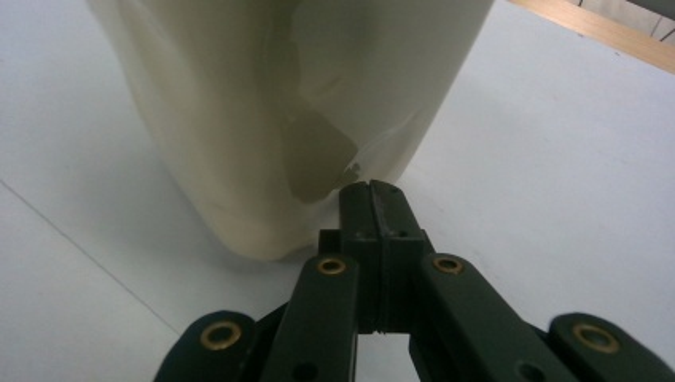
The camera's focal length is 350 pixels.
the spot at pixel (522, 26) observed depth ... 23.9 cm.
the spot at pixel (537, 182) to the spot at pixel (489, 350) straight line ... 13.7 cm.
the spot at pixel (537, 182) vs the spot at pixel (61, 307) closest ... The spot at pixel (61, 307).
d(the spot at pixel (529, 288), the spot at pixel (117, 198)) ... 15.9 cm.
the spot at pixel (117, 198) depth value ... 12.7 cm.
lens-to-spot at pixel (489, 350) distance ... 5.0 cm.
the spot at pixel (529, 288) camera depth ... 13.2 cm.
